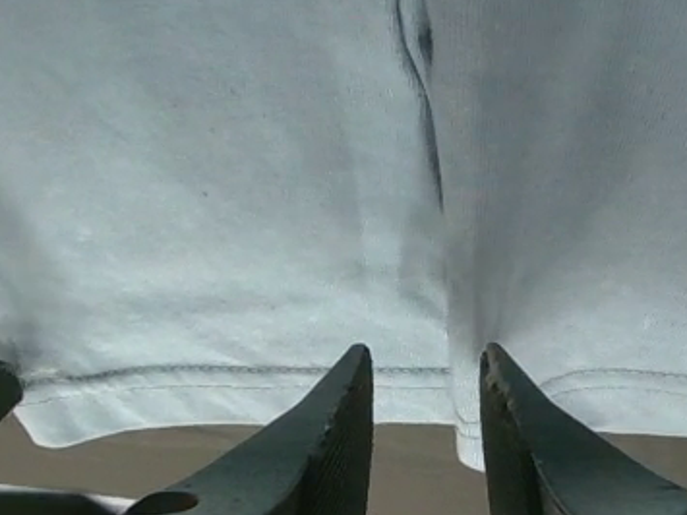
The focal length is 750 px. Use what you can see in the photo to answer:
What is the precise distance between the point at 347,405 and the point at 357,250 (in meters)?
0.054

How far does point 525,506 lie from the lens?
79 mm

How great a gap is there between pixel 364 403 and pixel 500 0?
0.067m

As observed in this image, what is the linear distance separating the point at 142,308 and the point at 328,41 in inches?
3.72

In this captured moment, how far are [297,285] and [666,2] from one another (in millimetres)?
99

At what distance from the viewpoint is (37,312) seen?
7.83 inches

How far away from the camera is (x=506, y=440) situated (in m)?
0.100

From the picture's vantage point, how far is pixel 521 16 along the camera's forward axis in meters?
0.109

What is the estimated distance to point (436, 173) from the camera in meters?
0.138

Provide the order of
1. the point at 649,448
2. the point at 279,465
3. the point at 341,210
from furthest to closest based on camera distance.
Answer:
the point at 649,448 → the point at 341,210 → the point at 279,465

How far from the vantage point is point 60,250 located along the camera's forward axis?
0.180m

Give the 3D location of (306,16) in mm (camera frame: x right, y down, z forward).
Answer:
(-6, -38, 120)

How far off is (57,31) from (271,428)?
7.8 centimetres

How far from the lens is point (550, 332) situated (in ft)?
0.529

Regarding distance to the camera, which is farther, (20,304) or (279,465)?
(20,304)

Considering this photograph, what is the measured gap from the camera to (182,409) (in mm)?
211

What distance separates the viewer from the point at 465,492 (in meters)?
0.239

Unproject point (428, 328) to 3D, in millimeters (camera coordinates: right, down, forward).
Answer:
(20, 16, 171)

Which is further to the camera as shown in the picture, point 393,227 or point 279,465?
point 393,227

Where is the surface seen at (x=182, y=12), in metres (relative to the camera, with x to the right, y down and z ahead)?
(-0.025, -0.039, 0.124)

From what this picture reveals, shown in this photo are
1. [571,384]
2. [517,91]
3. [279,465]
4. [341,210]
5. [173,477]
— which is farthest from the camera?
[173,477]

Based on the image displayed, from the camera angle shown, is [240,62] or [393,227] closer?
[240,62]

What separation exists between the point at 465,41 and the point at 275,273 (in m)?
0.075
